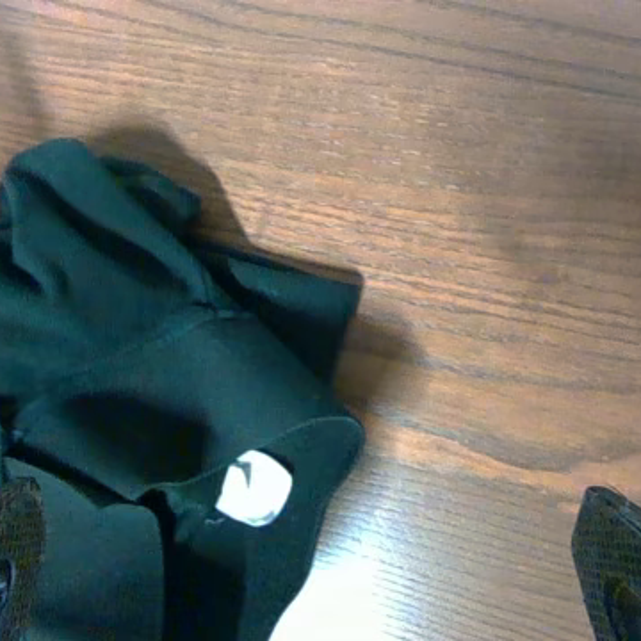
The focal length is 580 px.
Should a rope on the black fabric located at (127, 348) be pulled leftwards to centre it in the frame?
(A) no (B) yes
A
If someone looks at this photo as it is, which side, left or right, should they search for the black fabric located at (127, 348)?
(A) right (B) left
B
